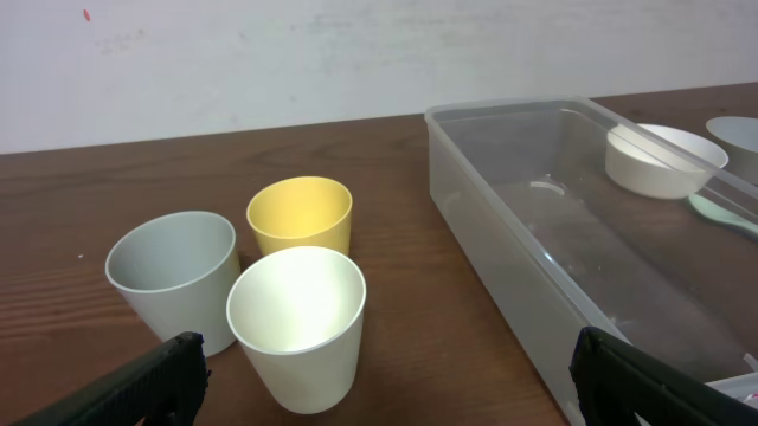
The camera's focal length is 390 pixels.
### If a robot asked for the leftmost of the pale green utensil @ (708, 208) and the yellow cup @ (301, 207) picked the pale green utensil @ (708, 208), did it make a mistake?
yes

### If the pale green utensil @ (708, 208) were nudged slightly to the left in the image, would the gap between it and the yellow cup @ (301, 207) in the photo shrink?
yes

